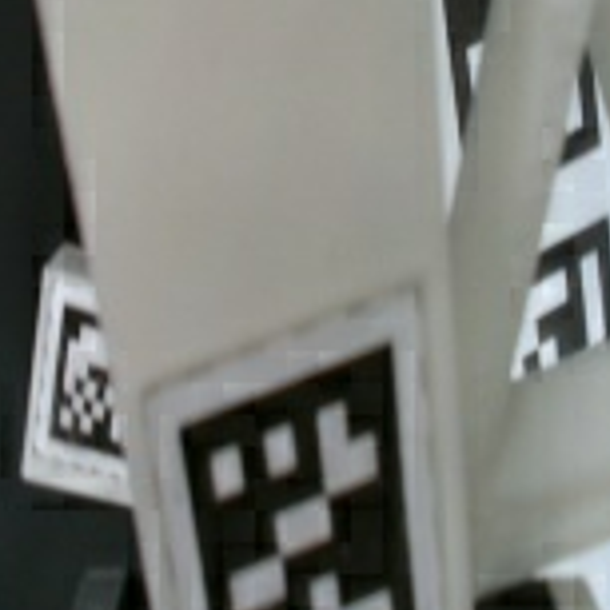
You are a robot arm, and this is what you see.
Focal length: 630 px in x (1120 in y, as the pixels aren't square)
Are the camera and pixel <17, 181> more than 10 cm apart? yes
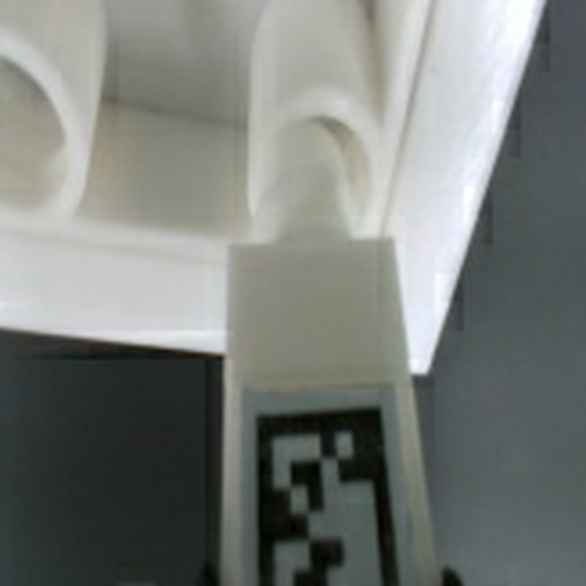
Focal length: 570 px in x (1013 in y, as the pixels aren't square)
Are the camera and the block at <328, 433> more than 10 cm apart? no
